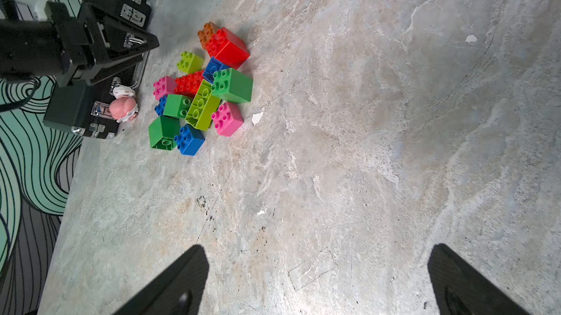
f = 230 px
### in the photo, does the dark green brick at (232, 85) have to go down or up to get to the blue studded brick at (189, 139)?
down

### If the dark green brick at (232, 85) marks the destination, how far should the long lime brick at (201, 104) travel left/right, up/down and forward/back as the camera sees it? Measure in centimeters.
right by 6.6; up by 1.8; back by 5.2

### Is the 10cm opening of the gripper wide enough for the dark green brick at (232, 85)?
Yes

